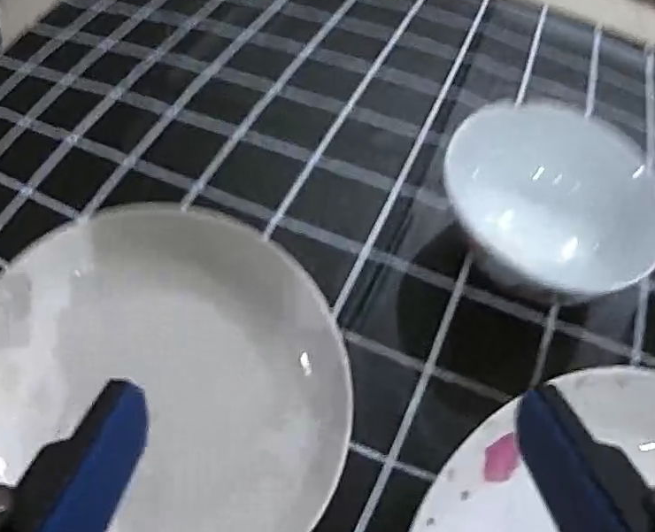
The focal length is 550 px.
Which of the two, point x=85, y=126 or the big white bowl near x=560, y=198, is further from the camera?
point x=85, y=126
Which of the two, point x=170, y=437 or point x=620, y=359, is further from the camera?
point x=620, y=359
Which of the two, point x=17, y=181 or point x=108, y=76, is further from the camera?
point x=108, y=76
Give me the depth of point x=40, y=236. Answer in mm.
276
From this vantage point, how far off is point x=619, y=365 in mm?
241
